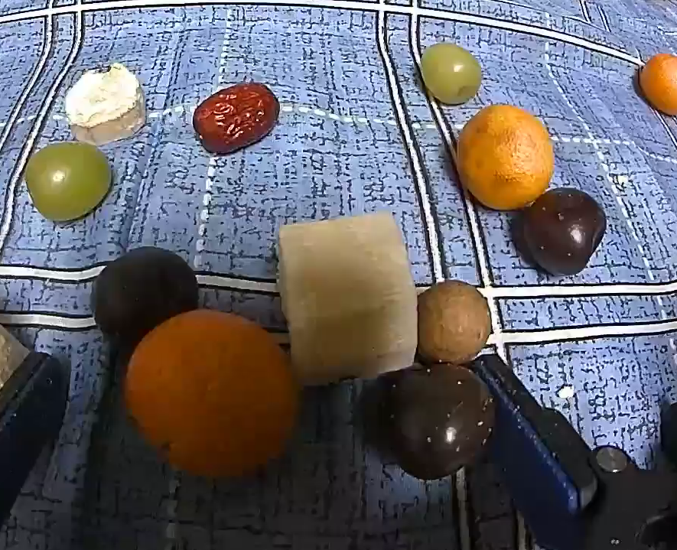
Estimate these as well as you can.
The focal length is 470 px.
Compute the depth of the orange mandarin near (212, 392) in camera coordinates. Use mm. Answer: around 81 mm
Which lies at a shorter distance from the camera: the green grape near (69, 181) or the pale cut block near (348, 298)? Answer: the pale cut block
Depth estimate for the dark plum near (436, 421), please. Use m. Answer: around 0.091 m
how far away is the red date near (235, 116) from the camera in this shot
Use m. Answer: around 0.139 m
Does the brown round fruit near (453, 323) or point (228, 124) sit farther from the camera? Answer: point (228, 124)
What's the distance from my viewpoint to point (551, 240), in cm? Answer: around 13.0 cm
